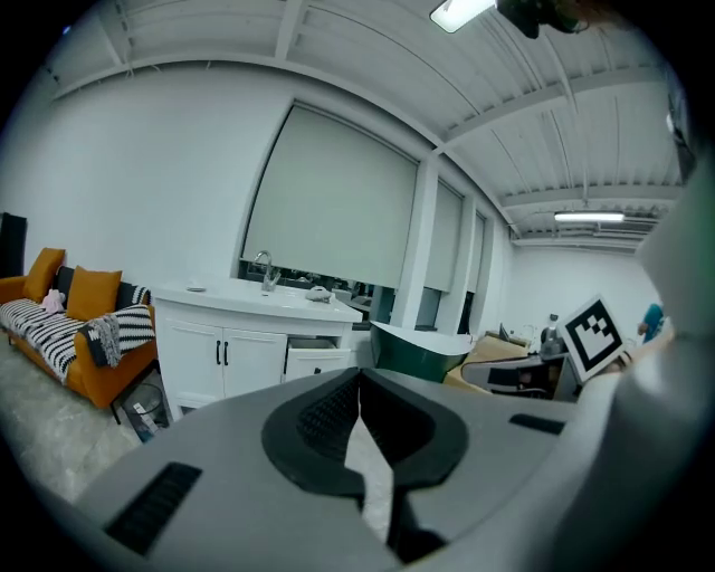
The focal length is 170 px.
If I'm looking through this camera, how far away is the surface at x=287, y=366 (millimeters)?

Roughly 663 millimeters.

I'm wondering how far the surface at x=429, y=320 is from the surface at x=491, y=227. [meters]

Roughly 2.179 meters in a straight line.

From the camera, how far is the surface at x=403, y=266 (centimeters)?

185.9 centimeters.

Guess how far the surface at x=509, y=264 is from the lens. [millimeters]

It's 3097 millimeters away.

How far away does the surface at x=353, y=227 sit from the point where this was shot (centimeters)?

Looks like 156.7 centimeters.

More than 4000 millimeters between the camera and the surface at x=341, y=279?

No.

